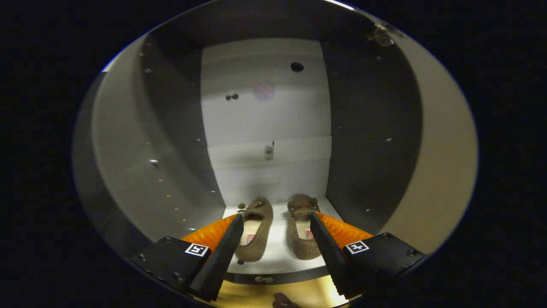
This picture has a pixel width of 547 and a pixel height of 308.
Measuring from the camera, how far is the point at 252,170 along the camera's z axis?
0.380m

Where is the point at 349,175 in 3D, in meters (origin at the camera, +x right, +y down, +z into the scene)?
(0.164, 0.041, 0.285)

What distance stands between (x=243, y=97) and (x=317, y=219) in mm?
331

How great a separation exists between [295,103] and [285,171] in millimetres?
213

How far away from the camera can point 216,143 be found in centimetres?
34.1

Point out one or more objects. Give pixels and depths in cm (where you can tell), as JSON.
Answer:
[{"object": "white bottom shelf", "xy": [277, 252], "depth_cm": 23.9}, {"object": "open shoe cabinet", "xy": [171, 128], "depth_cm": 18.8}, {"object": "small metal fitting", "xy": [268, 152], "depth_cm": 36.5}, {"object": "white back panel", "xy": [265, 111], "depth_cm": 32.7}, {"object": "small square black-and-white marker", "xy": [197, 249], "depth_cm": 6.3}, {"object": "yellowish floor", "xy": [265, 295]}]

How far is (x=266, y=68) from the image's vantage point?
28.5 cm

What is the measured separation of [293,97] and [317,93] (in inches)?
2.62

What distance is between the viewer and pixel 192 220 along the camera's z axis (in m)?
0.206

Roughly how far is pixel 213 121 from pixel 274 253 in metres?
0.388

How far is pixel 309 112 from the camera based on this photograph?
1.102 ft

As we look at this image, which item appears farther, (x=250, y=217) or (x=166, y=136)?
(x=250, y=217)

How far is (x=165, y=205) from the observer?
0.477 ft

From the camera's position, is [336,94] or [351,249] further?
[336,94]

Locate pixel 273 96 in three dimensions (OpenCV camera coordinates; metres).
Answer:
(-0.008, -0.180, 0.316)

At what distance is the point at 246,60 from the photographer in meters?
0.270

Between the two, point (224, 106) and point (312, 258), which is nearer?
point (312, 258)

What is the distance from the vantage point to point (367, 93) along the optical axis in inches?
6.98
